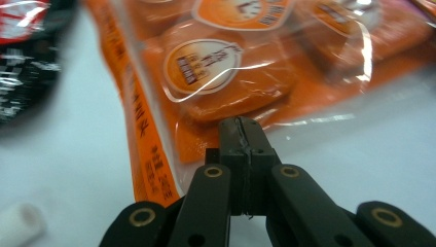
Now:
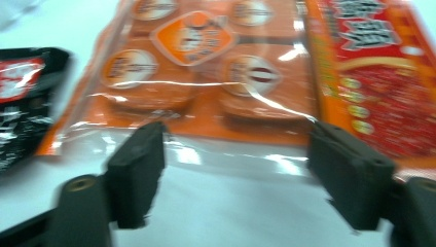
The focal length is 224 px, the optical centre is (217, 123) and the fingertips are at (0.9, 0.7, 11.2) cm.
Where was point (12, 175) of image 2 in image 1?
[19, 126]
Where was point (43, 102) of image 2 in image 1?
[49, 45]
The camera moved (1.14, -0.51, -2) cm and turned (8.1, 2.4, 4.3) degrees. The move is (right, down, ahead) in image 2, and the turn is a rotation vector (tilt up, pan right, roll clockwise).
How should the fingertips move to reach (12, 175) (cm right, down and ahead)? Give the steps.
In image 1: (19, 126)
Lens distortion: small
Corrected for the turn = (19, 126) rotated by (-8.1, -2.4, -4.3) degrees = (0, 175)
Shift in x = 0 − 12 = -12 px
Pixels from centre = 0 − 217 = -217 px
Depth = (focal length × move right − pixels from centre × move ahead) / shift = (224 × 1.14 − (-217) × (-2)) / (-12) = (255.36 − 434) / (-12) = -178.64 / (-12) = 14.9 cm
Right of the camera = (x − centre x) × depth / focal length = (12 − 217) × 14.9 / 224 = -13.6 cm
Down from the camera = (y − centre y) × depth / focal length = (175 − 123) × 14.9 / 224 = 3.5 cm
From the fingertips = (right, down, depth) − fingertips = (-13.6, 3.5, 14.9) − (0.9, 0.7, 11.2) = (-14.5, 2.8, 3.7) cm
Would closing now pinch that exact spot? no
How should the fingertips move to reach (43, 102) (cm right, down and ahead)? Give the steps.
In image 1: (49, 45)
Lens distortion: small
Corrected for the turn = (49, 45) rotated by (-8.1, -2.4, -4.3) degrees = (36, 90)
Shift in y = 90 − 102 = -12 px
Pixels from centre = 90 − 123 = -33 px
Depth = (focal length × move down − pixels from centre × move ahead) / shift = (224 × (-0.51) − (-33) × (-2)) / (-12) = (-114.24 − 66) / (-12) = -180.24 / (-12) = 15.0 cm
Right of the camera = (x − centre x) × depth / focal length = (43 − 217) × 15.0 / 224 = -11.7 cm
Down from the camera = (y − centre y) × depth / focal length = (102 − 123) × 15.0 / 224 = -1.4 cm
From the fingertips = (right, down, depth) − fingertips = (-11.7, -1.4, 15.0) − (0.9, 0.7, 11.2) = (-12.6, -2.1, 3.8) cm
Would closing now pinch that exact spot? no
